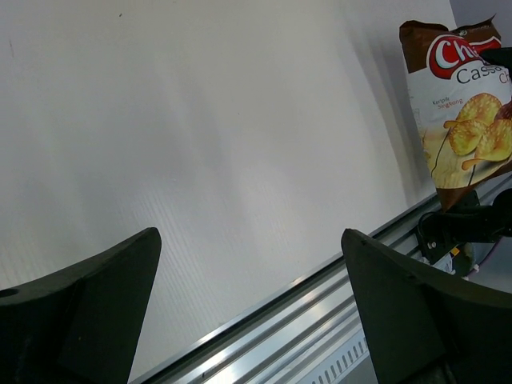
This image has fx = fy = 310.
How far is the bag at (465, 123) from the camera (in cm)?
43.2
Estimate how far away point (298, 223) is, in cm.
39.8
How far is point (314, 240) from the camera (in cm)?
40.9
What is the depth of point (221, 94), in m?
0.362
